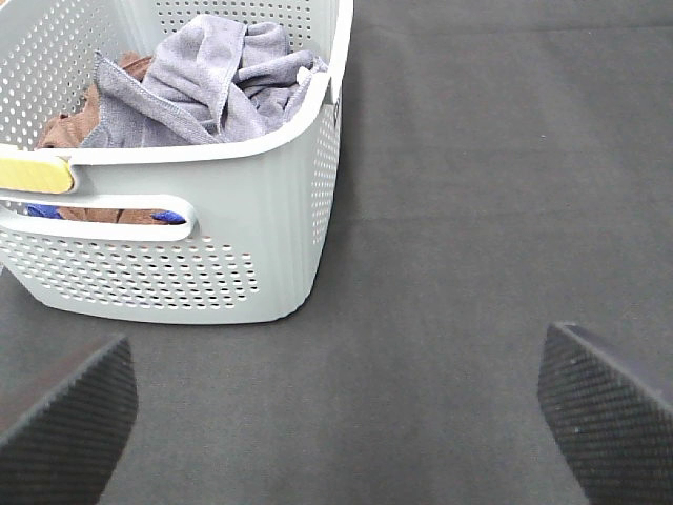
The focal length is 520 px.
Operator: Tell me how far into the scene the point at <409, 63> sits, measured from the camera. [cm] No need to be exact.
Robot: about 64 centimetres
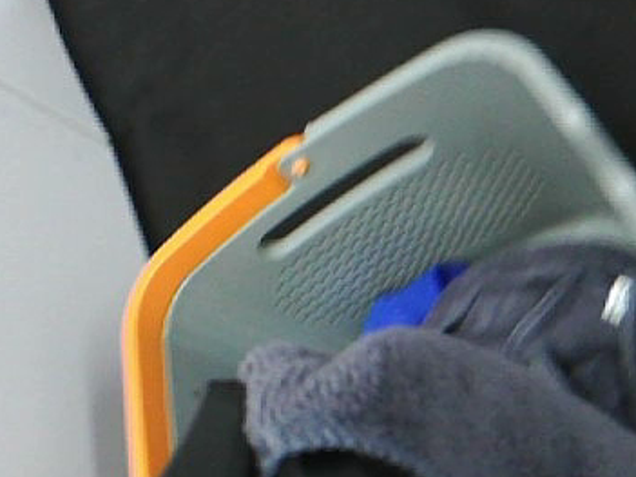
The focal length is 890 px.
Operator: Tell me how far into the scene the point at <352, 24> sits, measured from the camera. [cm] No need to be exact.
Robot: about 74 centimetres
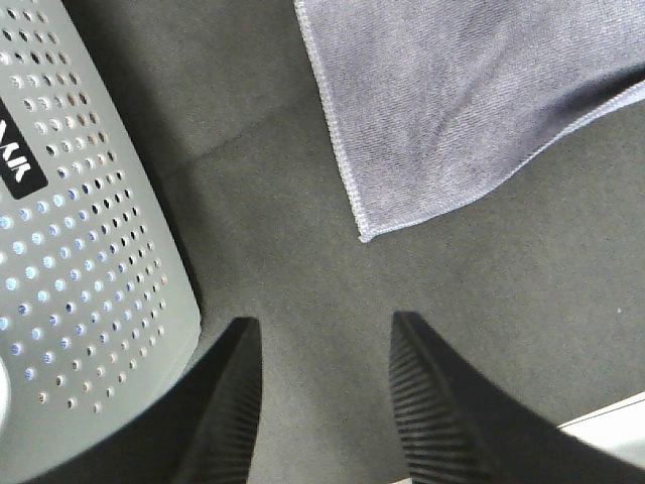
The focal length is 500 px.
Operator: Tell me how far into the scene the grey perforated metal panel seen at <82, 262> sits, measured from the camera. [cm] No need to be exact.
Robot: about 22 centimetres
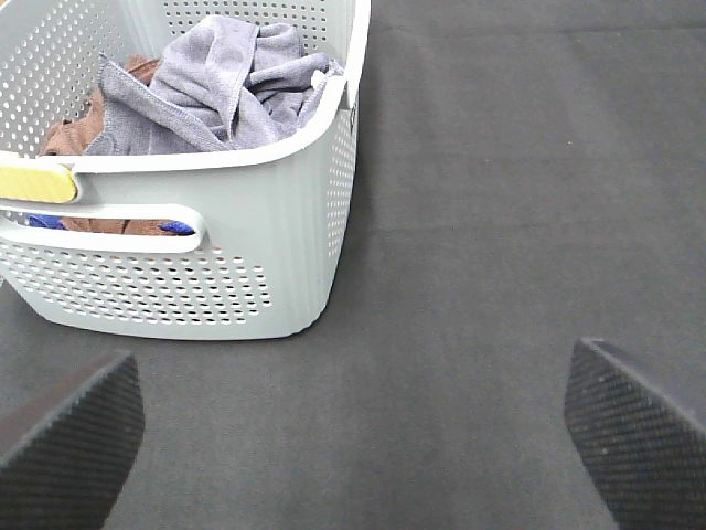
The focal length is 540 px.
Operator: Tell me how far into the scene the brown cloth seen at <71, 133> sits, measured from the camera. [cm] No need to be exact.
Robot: about 45 centimetres
